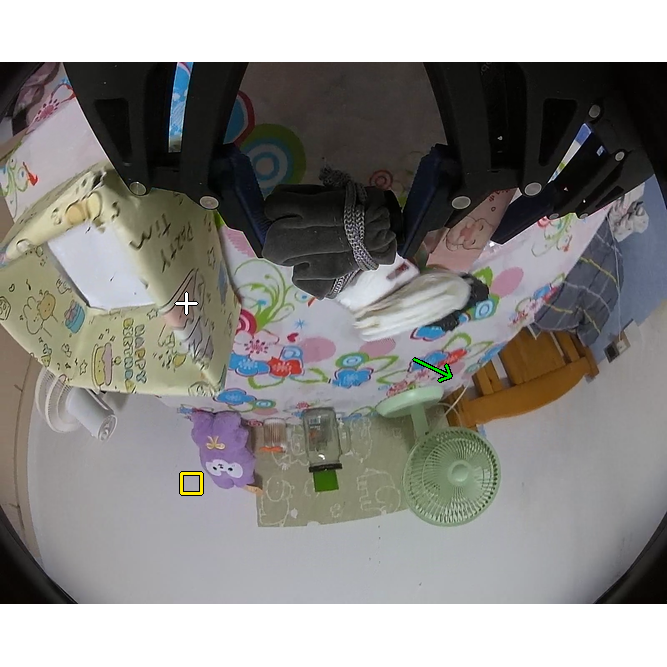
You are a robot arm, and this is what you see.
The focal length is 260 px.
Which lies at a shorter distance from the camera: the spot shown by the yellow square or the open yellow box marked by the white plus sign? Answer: the open yellow box marked by the white plus sign
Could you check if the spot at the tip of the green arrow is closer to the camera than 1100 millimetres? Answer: yes
